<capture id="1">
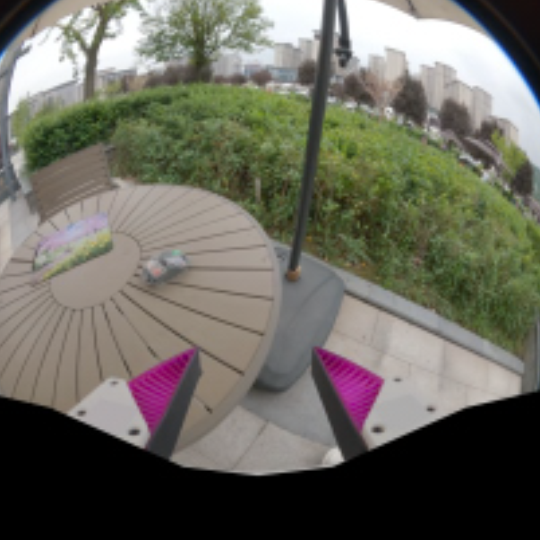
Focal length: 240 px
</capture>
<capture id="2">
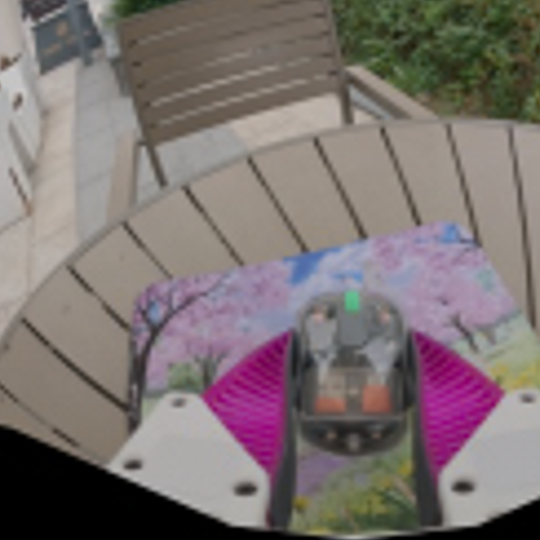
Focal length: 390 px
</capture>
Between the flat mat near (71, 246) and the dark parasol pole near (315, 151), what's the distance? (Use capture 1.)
Just about 0.895 metres.

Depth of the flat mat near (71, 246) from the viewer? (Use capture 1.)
The depth is 0.450 metres.

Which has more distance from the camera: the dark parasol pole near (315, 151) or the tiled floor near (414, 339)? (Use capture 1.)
That would be the tiled floor.

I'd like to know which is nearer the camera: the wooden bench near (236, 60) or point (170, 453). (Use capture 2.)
The closer one is point (170, 453).

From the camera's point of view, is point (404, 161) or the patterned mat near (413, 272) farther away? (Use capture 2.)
I'd go with point (404, 161).

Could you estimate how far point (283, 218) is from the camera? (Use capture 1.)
Around 1.817 metres.

